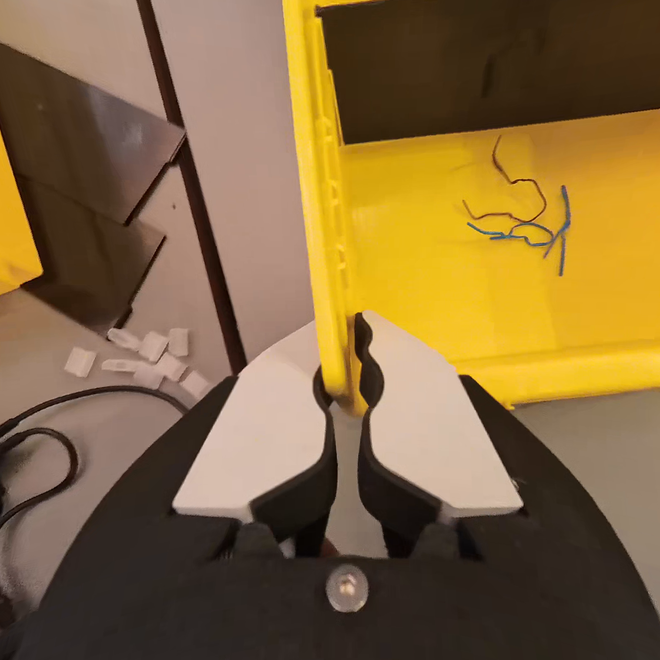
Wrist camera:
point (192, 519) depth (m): 0.062
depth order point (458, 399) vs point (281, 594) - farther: point (458, 399)
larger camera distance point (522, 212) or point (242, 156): point (242, 156)
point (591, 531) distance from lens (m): 0.055
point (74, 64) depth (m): 0.251
